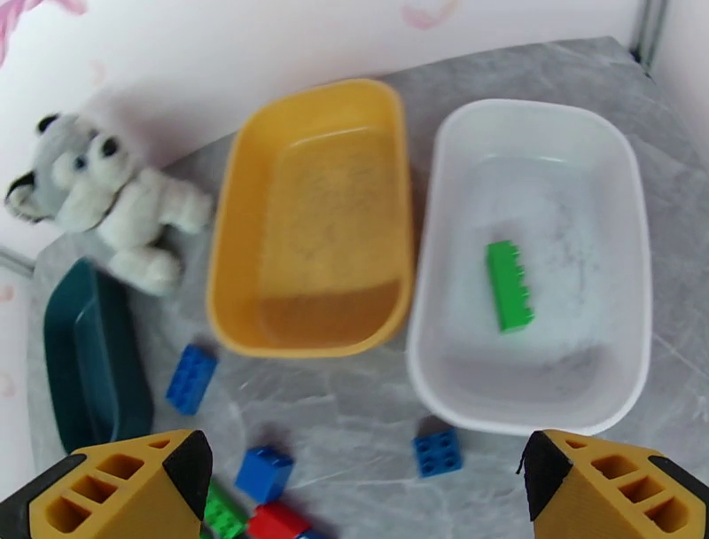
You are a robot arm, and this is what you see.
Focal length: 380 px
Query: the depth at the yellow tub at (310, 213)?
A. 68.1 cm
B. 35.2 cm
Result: B
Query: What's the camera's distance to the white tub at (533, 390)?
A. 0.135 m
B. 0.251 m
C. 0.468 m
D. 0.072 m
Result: B
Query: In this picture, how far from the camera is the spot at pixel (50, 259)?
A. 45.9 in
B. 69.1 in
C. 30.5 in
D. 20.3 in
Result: D
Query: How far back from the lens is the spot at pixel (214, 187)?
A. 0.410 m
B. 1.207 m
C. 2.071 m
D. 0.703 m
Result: A
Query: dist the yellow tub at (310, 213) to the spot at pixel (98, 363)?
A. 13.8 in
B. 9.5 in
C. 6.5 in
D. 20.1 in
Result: A
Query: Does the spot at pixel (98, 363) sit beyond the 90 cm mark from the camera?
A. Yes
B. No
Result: B
